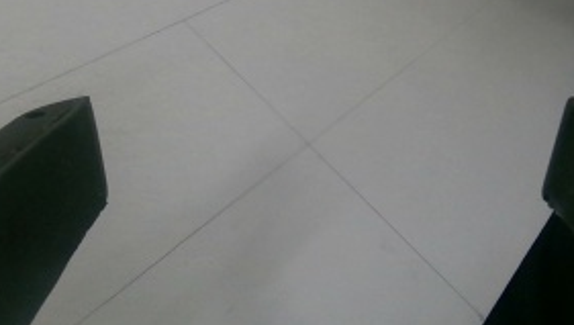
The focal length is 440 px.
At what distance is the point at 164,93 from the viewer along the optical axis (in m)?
0.20

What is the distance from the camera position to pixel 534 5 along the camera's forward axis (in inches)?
12.60

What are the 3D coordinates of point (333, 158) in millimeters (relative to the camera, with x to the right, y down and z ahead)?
(22, -2, 210)

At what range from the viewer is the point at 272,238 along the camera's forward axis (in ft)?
0.60

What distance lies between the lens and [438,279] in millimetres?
192

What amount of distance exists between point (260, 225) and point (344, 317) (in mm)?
49

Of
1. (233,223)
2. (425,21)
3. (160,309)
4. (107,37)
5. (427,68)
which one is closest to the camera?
(160,309)

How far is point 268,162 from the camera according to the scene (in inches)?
7.88

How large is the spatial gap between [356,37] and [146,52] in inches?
4.61

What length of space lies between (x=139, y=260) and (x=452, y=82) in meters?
0.20

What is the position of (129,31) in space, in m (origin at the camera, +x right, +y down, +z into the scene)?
(-0.077, -0.064, 0.217)

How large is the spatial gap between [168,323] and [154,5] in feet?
0.52

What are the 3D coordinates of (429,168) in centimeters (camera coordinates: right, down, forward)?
(7.2, 0.3, 22.1)

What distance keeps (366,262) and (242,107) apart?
0.09 metres

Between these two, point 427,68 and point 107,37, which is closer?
point 107,37

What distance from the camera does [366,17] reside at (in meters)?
0.27

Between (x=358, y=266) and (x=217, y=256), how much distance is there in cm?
5.9

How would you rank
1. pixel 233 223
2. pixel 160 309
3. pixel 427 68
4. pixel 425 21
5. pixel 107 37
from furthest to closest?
pixel 425 21 > pixel 427 68 > pixel 107 37 > pixel 233 223 > pixel 160 309

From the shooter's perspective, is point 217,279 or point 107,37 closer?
point 217,279

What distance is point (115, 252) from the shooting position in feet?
0.54

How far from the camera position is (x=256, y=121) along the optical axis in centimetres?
20.9

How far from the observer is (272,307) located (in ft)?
0.55
